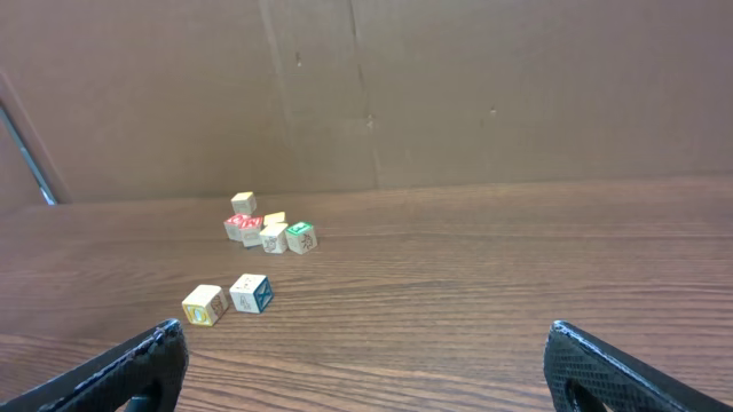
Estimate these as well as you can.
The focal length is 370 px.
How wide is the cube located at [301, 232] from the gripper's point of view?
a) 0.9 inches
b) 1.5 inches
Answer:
b)
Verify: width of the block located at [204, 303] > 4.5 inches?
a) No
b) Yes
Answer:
a)
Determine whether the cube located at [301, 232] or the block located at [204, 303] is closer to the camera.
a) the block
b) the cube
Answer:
a)
